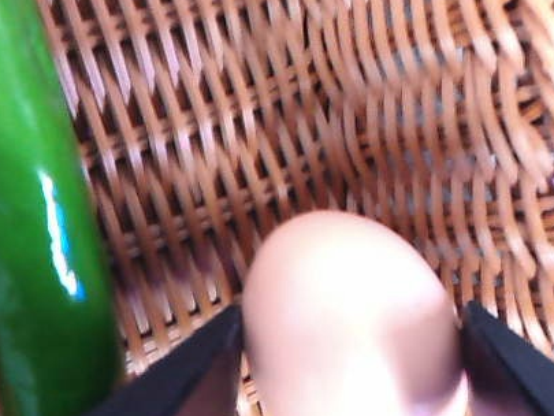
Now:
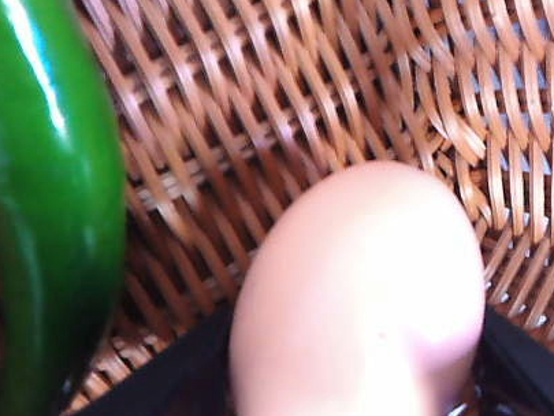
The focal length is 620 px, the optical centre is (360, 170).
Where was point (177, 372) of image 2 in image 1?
on the gripper
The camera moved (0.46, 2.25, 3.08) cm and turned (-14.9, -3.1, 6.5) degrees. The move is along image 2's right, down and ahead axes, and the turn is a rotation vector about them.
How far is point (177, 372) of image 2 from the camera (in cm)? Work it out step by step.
In image 1: it moves with the camera, so can't triangulate
Estimated depth: about 9.5 cm
